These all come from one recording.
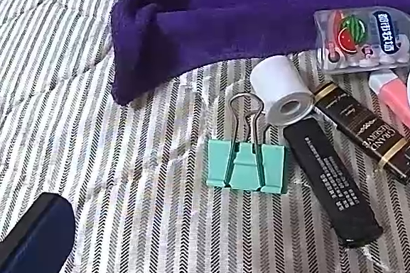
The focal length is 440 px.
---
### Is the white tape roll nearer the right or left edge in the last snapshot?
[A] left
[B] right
B

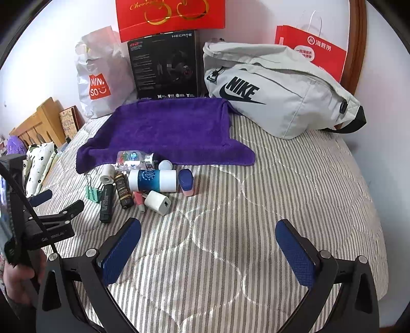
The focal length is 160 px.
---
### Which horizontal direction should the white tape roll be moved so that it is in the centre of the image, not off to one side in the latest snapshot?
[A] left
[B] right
B

